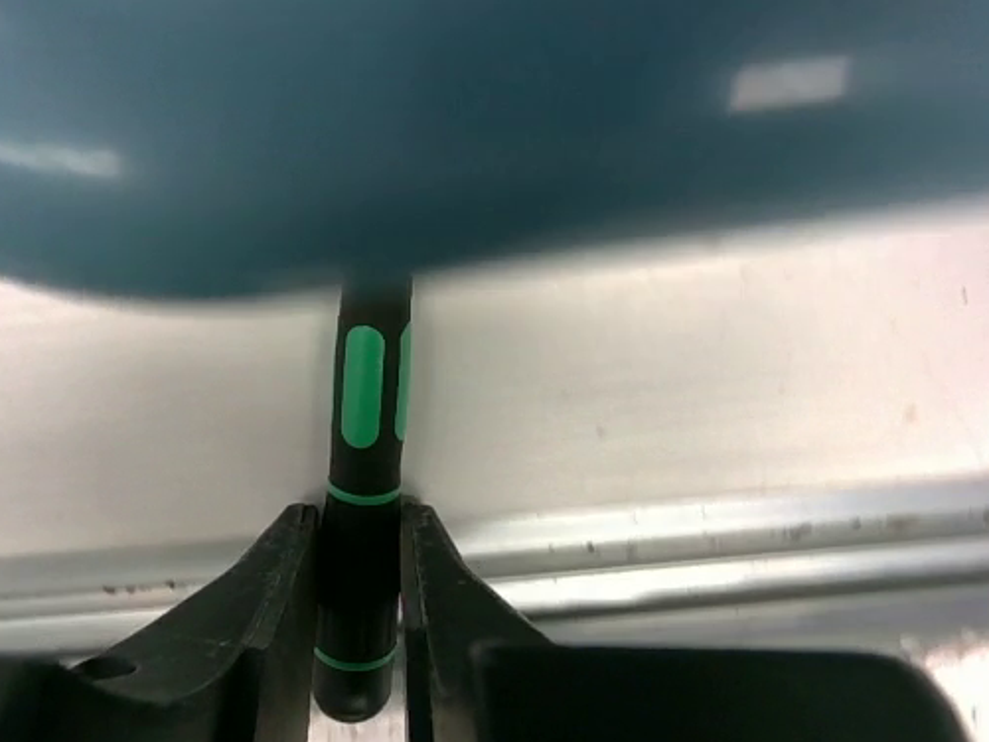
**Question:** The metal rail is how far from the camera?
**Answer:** 6.5 inches

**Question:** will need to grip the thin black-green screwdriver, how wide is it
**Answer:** 0.5 inches

